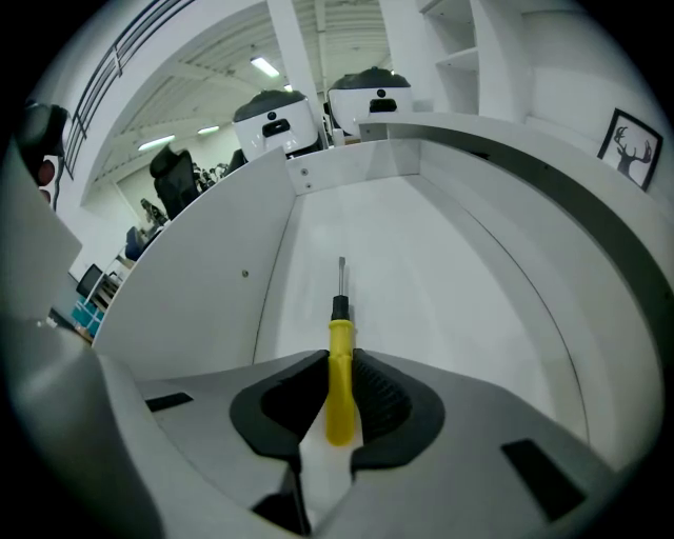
Please tell me whether the point at (238, 306) or the point at (382, 286) is farther from the camera.
A. the point at (382, 286) B. the point at (238, 306)
A
Tell me the distance from the viewpoint to the point at (397, 186).
A. 0.136 metres B. 0.094 metres C. 0.285 metres D. 0.197 metres
C
Nearer to camera: the point at (341, 239), or the point at (280, 203)?
A. the point at (341, 239) B. the point at (280, 203)
A
